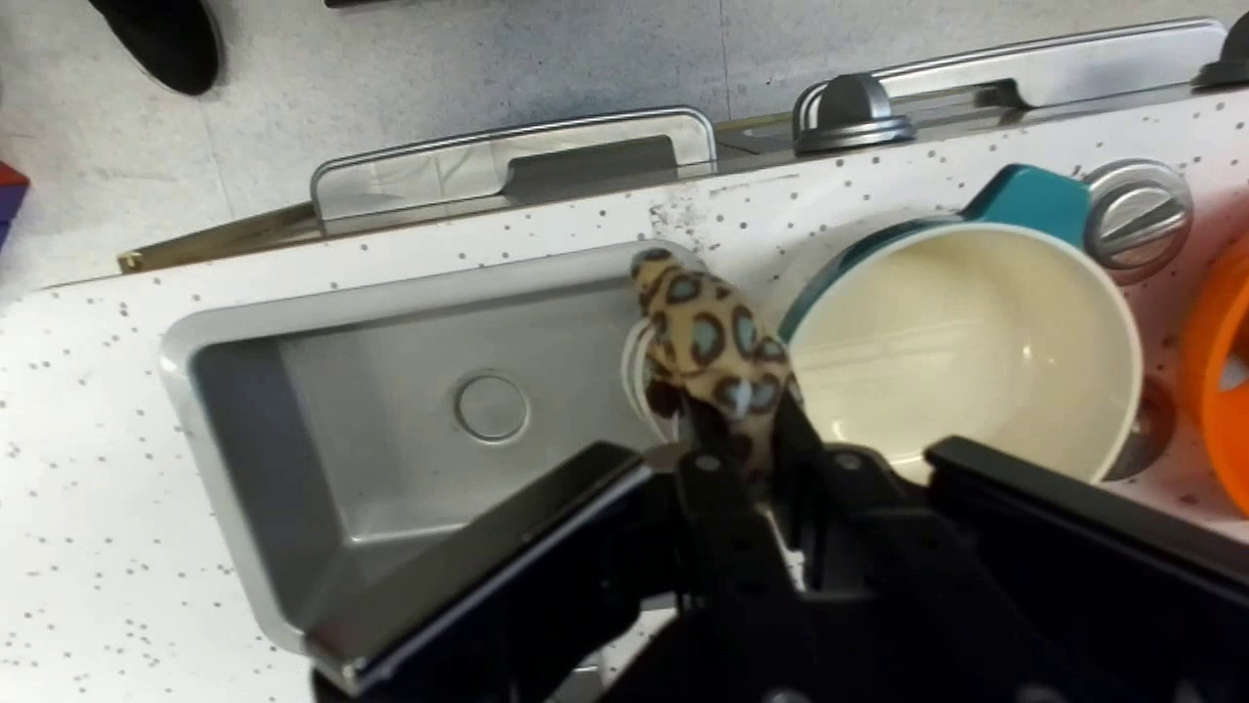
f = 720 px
- check: width of the round drain located at 492,406 < 0.021 meters?
(A) Yes
(B) No
- B
